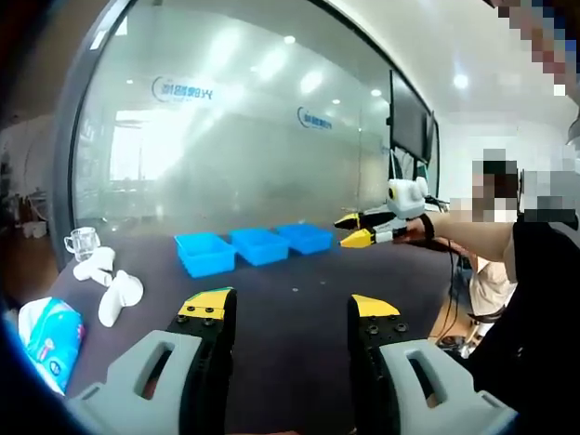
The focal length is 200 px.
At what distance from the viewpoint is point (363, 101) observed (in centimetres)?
112.3

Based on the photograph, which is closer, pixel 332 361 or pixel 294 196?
pixel 332 361

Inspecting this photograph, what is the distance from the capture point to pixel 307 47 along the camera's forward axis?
2.506ft

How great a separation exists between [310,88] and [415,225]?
85.5 cm

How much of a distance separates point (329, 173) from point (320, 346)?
923 mm

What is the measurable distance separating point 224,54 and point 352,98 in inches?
33.13

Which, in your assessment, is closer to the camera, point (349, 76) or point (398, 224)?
point (398, 224)

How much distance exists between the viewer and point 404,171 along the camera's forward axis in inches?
45.36

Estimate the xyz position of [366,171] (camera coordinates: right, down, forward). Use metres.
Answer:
(0.525, -0.313, 1.251)

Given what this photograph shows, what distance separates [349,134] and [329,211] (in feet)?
1.601

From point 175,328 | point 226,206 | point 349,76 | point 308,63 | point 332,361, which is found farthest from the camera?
point 349,76

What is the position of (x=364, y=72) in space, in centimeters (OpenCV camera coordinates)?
(55.2, -107.7, 108.6)

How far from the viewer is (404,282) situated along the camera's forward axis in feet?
1.303

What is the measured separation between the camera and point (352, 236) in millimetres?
354

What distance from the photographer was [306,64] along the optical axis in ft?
2.597

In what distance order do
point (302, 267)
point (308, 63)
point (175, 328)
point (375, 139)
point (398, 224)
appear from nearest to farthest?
point (175, 328)
point (398, 224)
point (302, 267)
point (308, 63)
point (375, 139)

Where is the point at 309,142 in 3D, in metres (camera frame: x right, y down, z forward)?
(0.097, -0.365, 0.910)

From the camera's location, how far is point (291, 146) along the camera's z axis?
2.789 ft

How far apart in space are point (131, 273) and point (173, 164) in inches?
15.45

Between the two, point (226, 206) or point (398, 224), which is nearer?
point (398, 224)

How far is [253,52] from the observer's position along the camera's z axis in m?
0.619

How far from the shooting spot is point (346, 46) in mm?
926

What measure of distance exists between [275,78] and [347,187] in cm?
73.9
